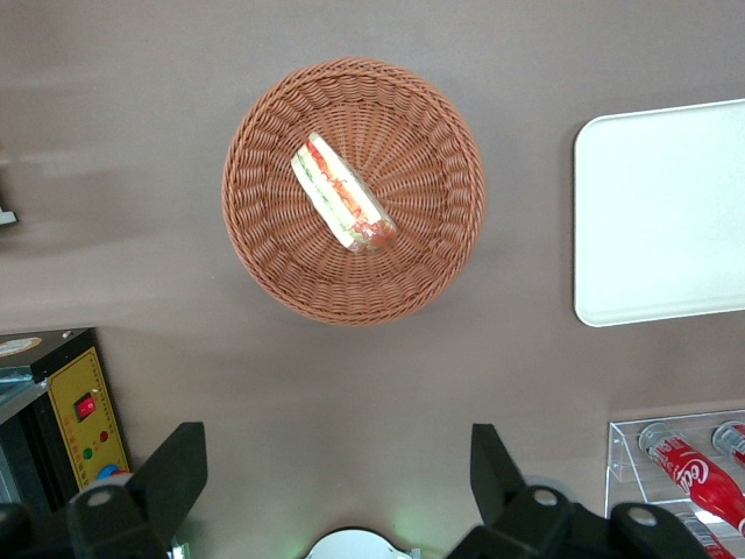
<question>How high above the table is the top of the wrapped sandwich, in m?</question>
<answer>0.132</answer>
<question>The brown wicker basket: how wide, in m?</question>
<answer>0.289</answer>
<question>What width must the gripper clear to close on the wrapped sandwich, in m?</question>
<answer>0.053</answer>
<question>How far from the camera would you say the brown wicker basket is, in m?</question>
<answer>0.523</answer>
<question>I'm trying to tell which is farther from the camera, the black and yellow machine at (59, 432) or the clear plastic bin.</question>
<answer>clear plastic bin</answer>
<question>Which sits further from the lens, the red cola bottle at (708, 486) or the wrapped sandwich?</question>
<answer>red cola bottle</answer>
